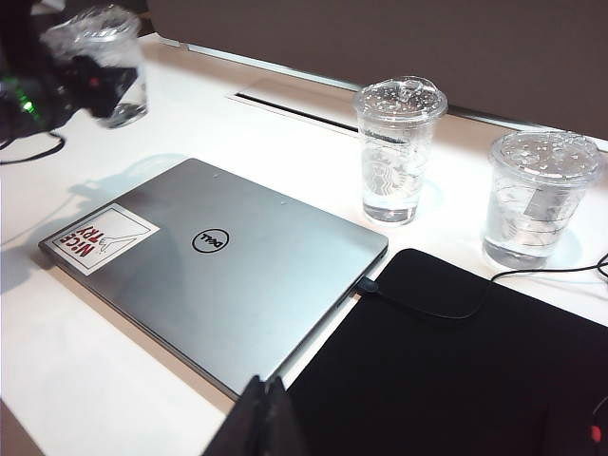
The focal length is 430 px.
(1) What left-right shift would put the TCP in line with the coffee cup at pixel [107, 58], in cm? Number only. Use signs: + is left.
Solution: +19.2
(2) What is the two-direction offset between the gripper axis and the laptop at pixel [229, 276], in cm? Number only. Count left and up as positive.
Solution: (+7.6, -18.5)
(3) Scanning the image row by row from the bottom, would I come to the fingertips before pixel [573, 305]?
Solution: yes
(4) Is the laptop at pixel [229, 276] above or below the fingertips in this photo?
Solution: above
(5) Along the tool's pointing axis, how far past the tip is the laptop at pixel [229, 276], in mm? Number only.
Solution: 276
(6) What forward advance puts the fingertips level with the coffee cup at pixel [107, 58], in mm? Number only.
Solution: 373
